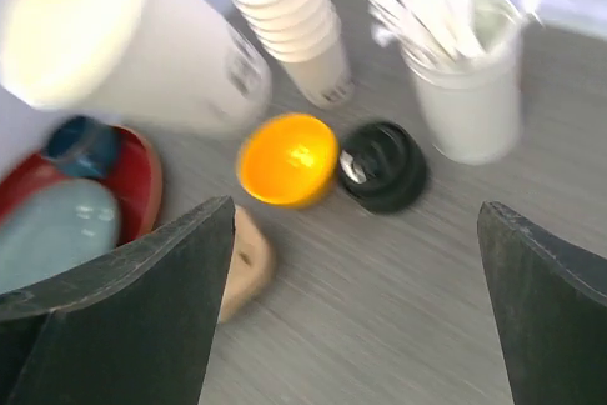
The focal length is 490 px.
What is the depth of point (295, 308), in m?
0.505
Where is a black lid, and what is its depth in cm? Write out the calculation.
Pixel: (381, 163)
Edges: (349, 135), (414, 200)
Span in pixels = sqrt((414 - 349)^2 + (200 - 135)^2) = 92 px
Actual span ≈ 9.7 cm
Distance = focal length * actual span / span in pixels = 490 * 9.7 / 92 = 51.7 cm
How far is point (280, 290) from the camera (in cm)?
52.1
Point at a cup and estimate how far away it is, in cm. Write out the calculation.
Pixel: (81, 148)
Edges: (52, 132), (114, 163)
Span in pixels = sqrt((114 - 52)^2 + (163 - 132)^2) = 69 px
Actual span ≈ 9.6 cm
Distance = focal length * actual span / span in pixels = 490 * 9.6 / 69 = 68.2 cm
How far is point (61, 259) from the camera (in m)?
0.605
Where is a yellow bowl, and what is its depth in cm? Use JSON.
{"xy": [290, 156], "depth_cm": 57.9}
